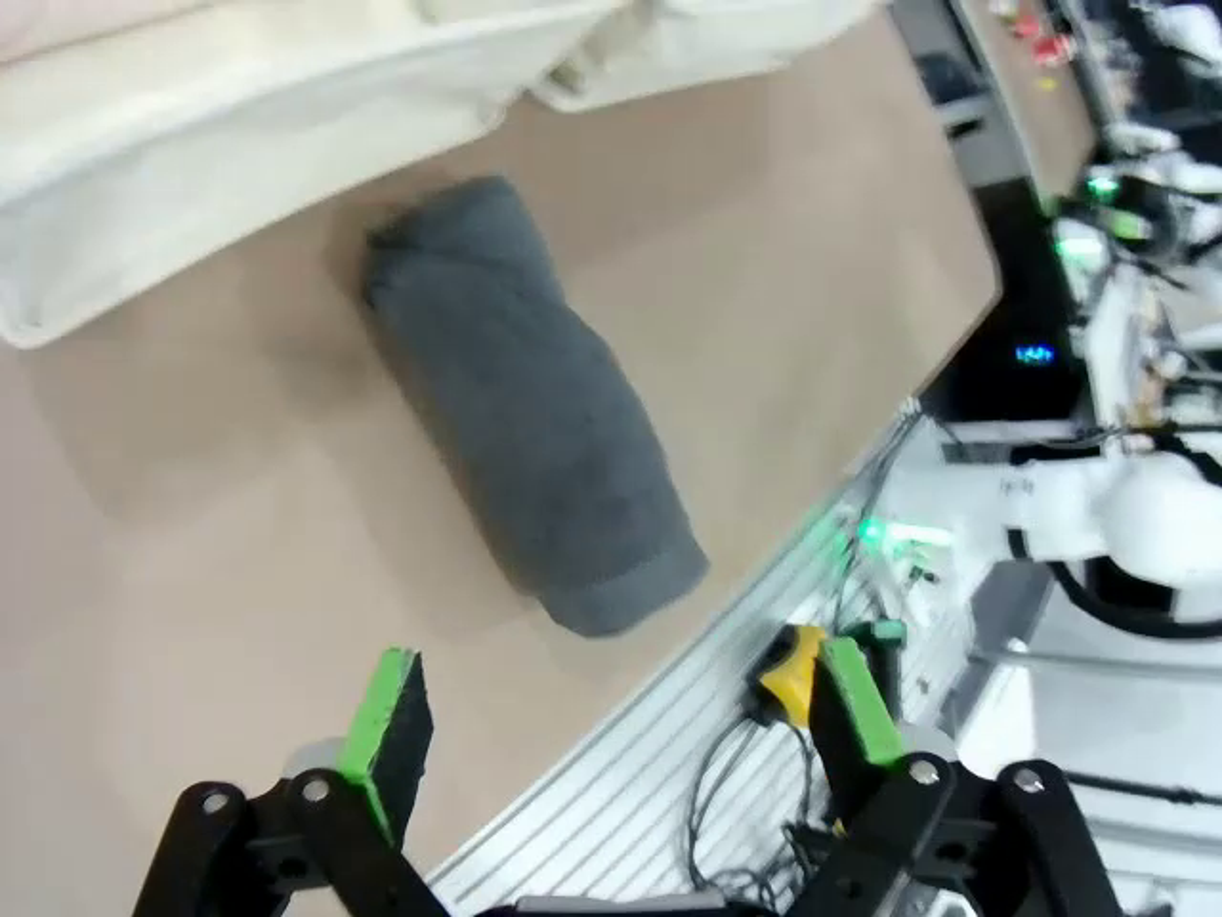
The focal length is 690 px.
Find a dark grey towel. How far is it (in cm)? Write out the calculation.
Position in the image: (554, 444)
Edges: (426, 200), (641, 618)
Size in the image = sqrt((641 - 426)**2 + (618 - 200)**2) = 470 px
Physical size ~ 20.1 cm
Distance from the camera = focal length * physical size / size in the image = 690 * 20.1 / 470 = 29.5 cm
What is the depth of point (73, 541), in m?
0.23
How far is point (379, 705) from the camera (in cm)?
11.7
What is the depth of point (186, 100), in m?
0.15
